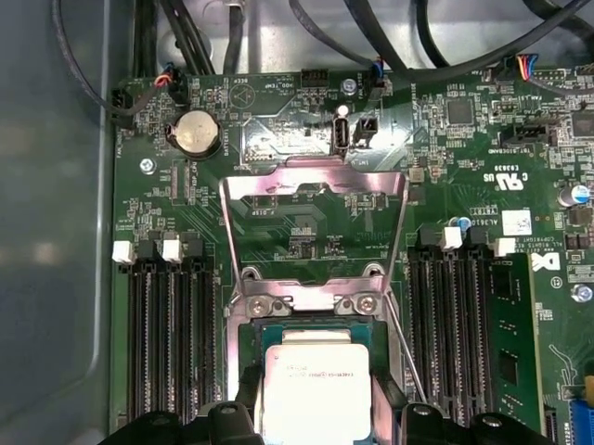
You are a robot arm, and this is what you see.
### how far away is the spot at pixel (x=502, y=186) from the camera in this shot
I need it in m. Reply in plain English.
The distance between the lens and the spot at pixel (x=502, y=186) is 0.170 m.

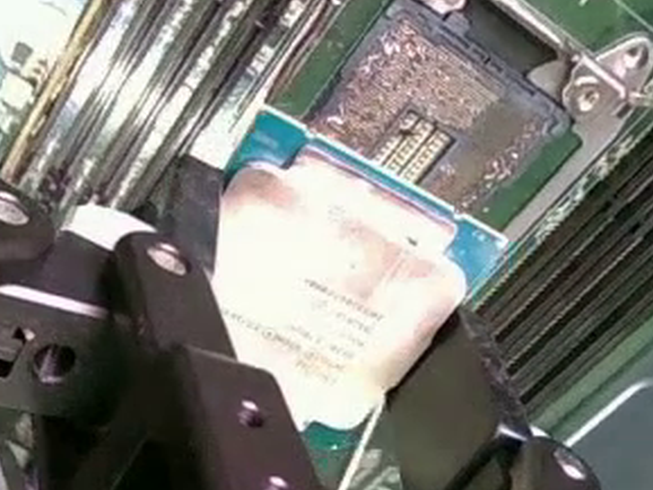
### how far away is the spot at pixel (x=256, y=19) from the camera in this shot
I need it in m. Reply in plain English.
The distance between the lens and the spot at pixel (x=256, y=19) is 0.203 m.

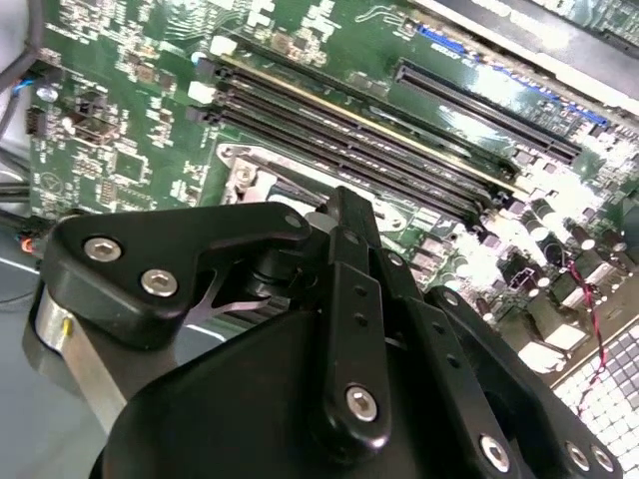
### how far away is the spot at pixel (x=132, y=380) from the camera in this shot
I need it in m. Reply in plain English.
The distance between the lens and the spot at pixel (x=132, y=380) is 0.068 m.

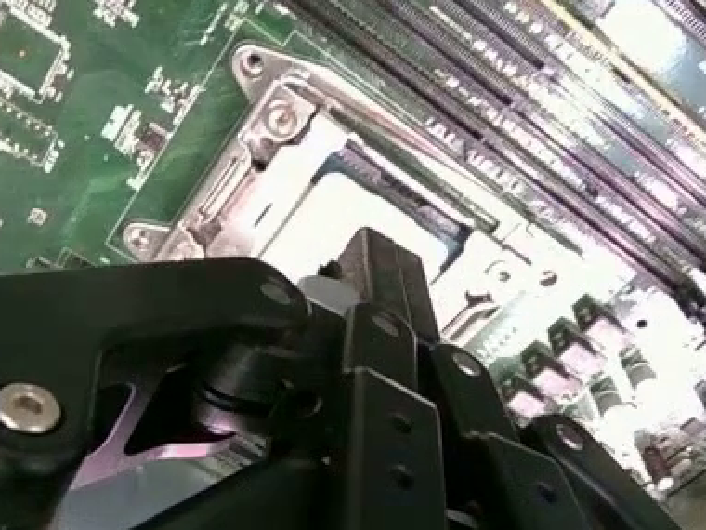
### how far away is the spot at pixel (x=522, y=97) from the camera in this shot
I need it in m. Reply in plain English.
The distance between the lens and the spot at pixel (x=522, y=97) is 0.177 m.

